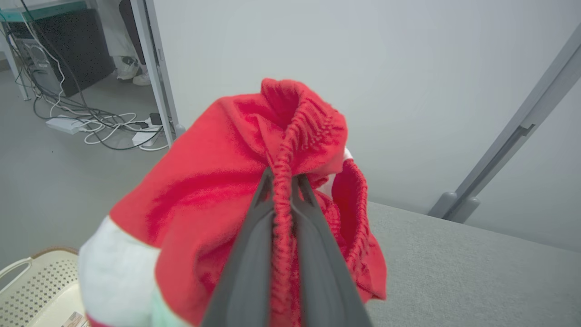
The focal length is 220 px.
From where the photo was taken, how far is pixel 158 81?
0.895m

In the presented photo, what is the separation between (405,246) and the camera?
0.378m

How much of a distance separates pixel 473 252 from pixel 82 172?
1381 mm

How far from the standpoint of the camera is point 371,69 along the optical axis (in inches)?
21.29

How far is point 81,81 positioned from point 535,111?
2300 millimetres

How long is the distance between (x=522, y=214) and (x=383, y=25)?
71.1 centimetres

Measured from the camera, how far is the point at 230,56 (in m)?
0.624

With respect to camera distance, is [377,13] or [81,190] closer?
[377,13]

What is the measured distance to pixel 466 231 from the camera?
427mm

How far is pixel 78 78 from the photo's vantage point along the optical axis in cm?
145.1

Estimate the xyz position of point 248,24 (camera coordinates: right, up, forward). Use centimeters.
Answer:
(-10.5, 33.9, 56.0)

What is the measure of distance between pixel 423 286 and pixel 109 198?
1.068 metres

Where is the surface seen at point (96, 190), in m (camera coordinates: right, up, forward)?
(-0.799, -0.137, 0.887)

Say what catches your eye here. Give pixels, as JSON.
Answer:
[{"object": "red garment", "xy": [213, 195]}]

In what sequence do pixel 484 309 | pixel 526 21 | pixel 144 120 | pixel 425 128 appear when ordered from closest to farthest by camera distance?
pixel 484 309 → pixel 526 21 → pixel 425 128 → pixel 144 120

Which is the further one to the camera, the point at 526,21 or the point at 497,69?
the point at 497,69

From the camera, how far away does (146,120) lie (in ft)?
4.013

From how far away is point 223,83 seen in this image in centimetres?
68.2
